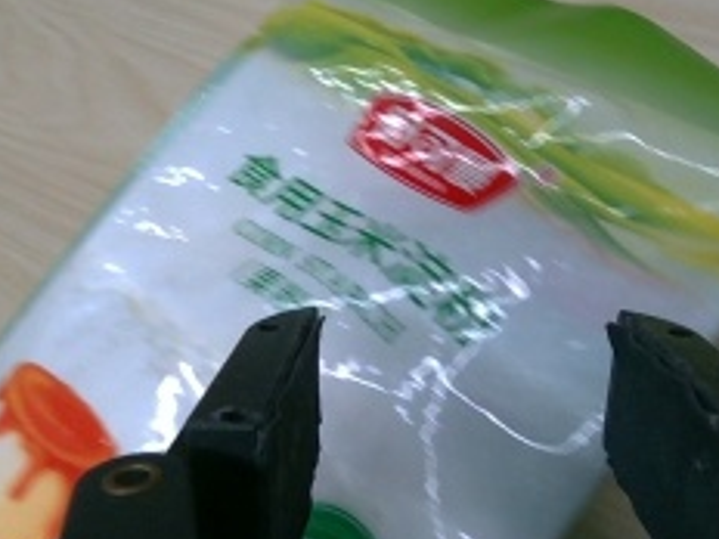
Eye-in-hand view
Locate a green bag with one point.
=> x=395, y=311
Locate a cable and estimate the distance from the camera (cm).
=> Not in view.
how far between the surface at x=419, y=38 and the surface at x=268, y=401
(Unit: cm) Leave out the unit.
=> 11.3
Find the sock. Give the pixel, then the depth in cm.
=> Sock not found.
